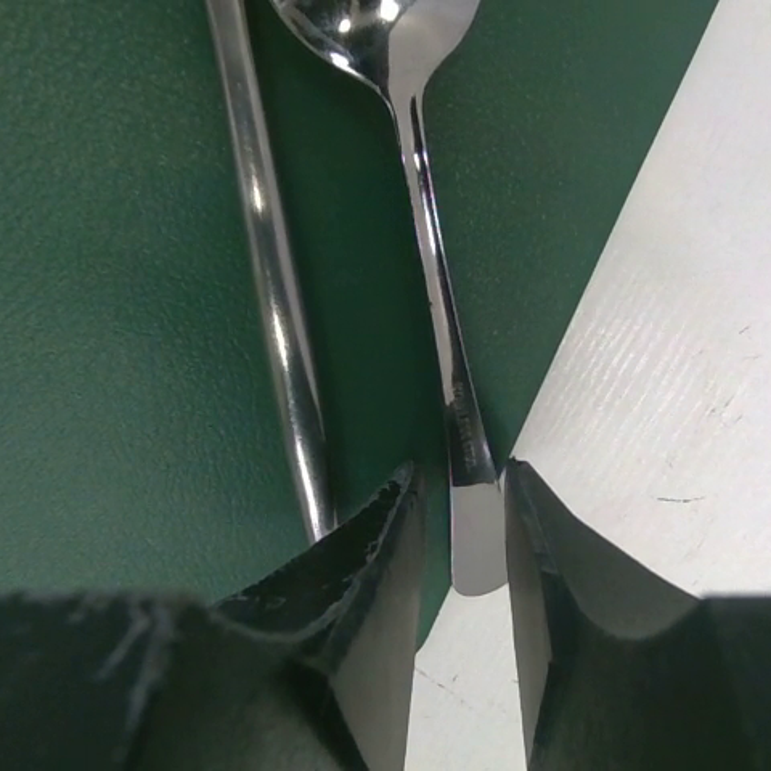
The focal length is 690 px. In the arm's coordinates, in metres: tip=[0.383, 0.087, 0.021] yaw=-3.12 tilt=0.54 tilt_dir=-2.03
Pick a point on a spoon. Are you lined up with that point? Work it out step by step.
Spoon: pixel (386, 39)
Where the gripper would land: (453, 462)
Offset right in the image ≈ -0.011 m
Offset up in the image ≈ 0.083 m
Image right, in the arm's axes = (cos(yaw), sin(yaw)) = (cos(-3.12), sin(-3.12)) = (-1.000, -0.022)
Image up, in the arm's axes = (-sin(yaw), cos(yaw)) = (0.022, -1.000)
Move = offset right · image right + offset up · image up = -0.011 · (-1.000, -0.022) + 0.083 · (0.022, -1.000) = (0.013, -0.083) m
Goal = tip + move = (0.383, 0.087) + (0.013, -0.083) = (0.396, 0.004) m
Length of the move = √(0.013² + (-0.083)²) = 0.084 m
Lined up (within 0.02 m)? 0.084 ≥ 0.02, so no
